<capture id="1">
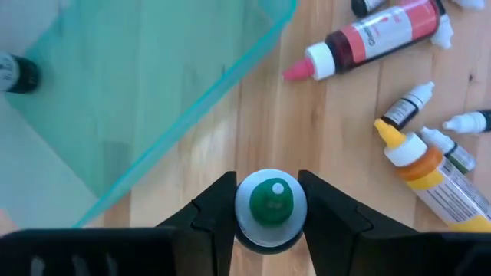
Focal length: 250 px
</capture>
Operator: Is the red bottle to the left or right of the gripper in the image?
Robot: right
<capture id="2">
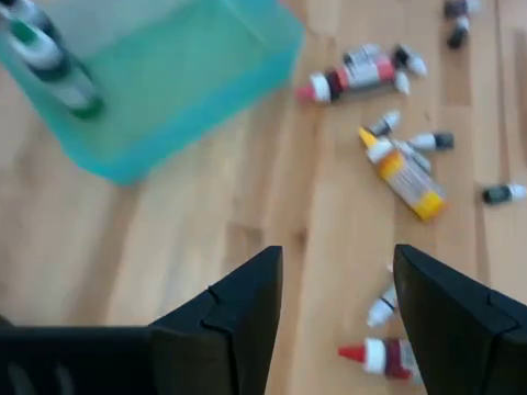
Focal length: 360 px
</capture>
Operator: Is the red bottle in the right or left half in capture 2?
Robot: right
